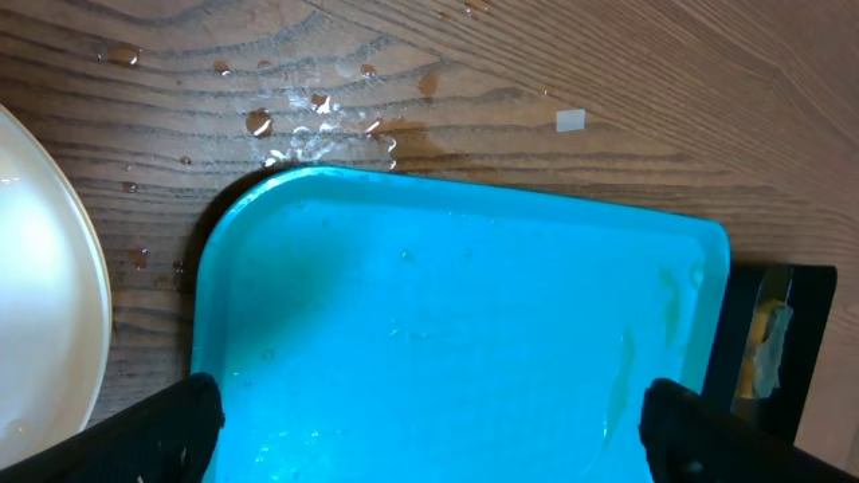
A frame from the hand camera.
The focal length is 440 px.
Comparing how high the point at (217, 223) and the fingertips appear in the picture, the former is higher.
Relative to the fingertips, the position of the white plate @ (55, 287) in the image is higher.
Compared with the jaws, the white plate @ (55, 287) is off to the left.
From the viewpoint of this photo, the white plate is 14.3 centimeters away.
